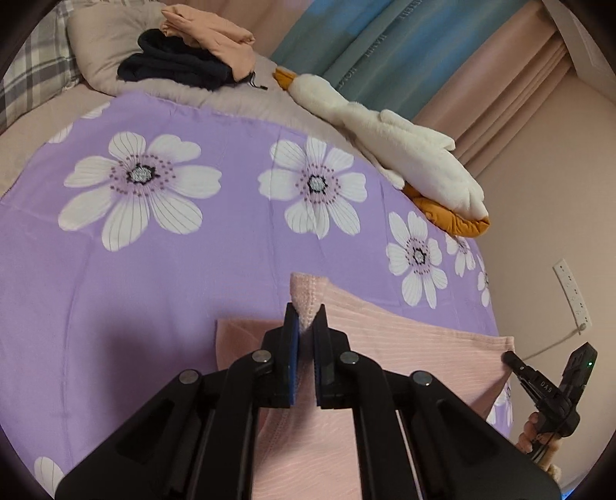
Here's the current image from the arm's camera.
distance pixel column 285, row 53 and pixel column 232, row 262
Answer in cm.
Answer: 111.4 cm
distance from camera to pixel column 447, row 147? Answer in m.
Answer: 0.544 m
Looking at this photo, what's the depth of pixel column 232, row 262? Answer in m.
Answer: 0.278 m
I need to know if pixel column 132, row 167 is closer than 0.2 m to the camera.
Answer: Nope
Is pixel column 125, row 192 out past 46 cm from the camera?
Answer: Nope
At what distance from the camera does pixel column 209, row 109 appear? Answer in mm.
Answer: 385 mm
